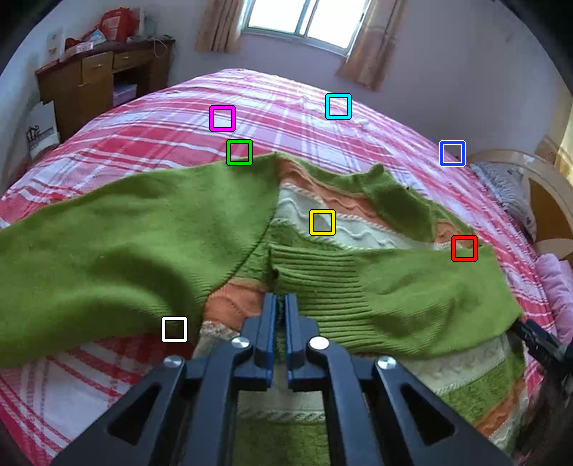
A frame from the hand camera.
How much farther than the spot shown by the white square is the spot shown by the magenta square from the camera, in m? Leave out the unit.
0.190
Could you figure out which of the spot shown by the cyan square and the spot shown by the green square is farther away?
spot shown by the cyan square
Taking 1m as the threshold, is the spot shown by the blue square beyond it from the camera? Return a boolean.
True
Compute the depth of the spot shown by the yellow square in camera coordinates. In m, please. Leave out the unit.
0.167
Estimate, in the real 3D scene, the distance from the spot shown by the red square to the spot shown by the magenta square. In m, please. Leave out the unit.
0.382
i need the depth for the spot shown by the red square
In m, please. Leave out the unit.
0.208
